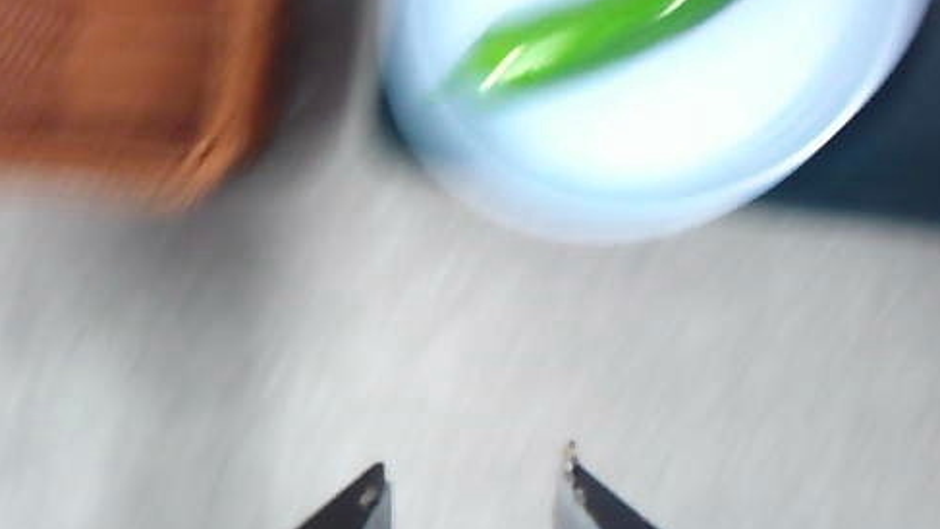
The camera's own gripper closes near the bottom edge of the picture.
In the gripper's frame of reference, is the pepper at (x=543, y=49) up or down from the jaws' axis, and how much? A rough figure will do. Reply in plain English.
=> The up/down move of the end effector in its own frame that lines it up with the pepper at (x=543, y=49) is 5cm up.
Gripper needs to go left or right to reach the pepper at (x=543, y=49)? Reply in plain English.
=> Horizontally, the pepper at (x=543, y=49) is offset from the gripper to the right.
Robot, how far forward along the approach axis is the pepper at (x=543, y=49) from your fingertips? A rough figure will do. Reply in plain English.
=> Moving straight along its axis, the tool tip reaches the level of the pepper at (x=543, y=49) after 28cm.
